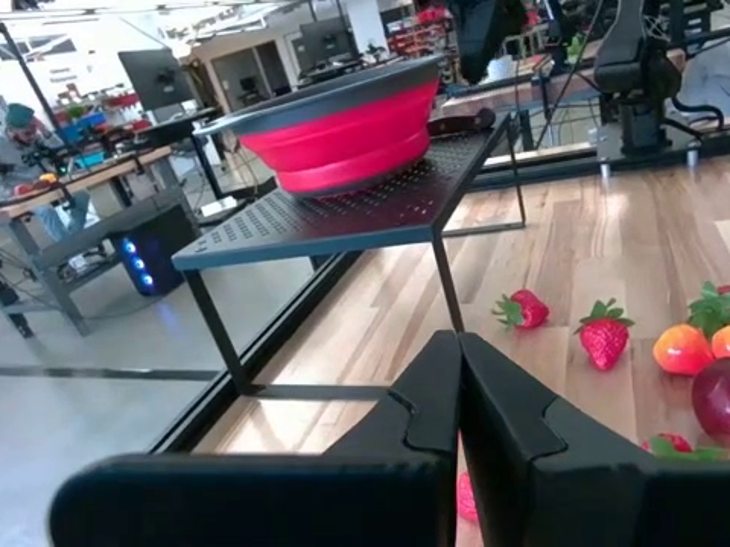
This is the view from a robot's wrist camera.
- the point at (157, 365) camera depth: 2.507 meters
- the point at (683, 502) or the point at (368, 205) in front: the point at (683, 502)
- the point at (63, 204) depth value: 3.335 meters
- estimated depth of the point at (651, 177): 0.641 meters
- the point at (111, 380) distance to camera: 2.529 meters
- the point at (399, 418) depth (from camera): 0.067 meters
